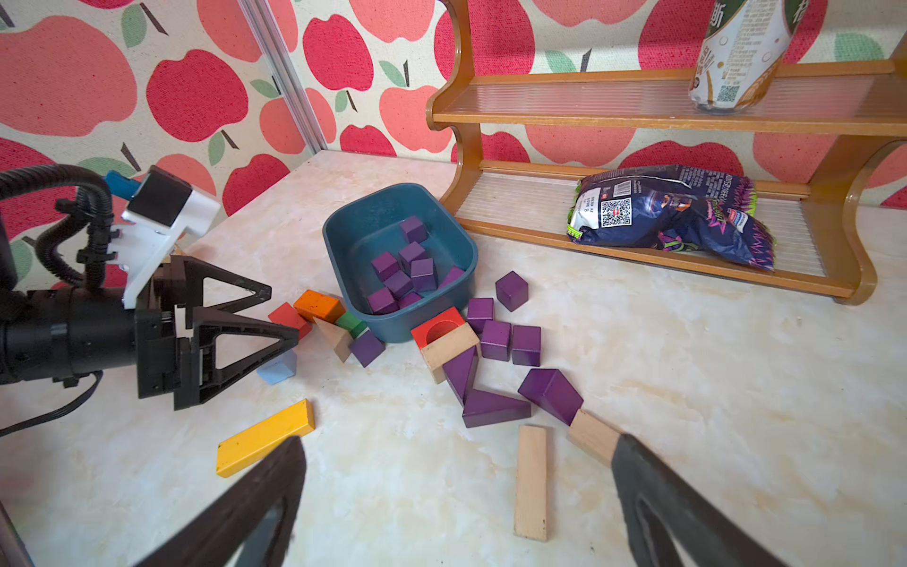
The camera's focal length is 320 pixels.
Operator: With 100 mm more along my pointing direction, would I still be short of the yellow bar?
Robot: Yes
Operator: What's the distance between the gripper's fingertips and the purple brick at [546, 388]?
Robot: ~221 mm
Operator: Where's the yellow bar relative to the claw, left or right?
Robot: Left
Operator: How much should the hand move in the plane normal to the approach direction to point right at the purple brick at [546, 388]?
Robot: 83 mm to the right, 132 mm down
